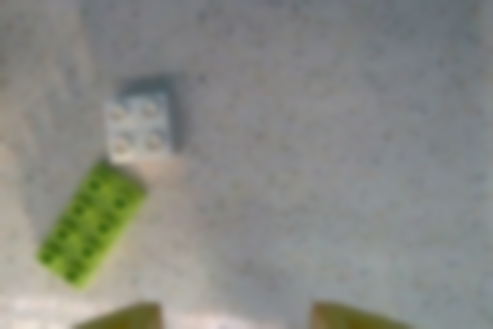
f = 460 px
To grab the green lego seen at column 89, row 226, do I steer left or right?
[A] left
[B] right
A
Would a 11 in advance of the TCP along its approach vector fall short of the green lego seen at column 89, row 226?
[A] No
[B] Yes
A
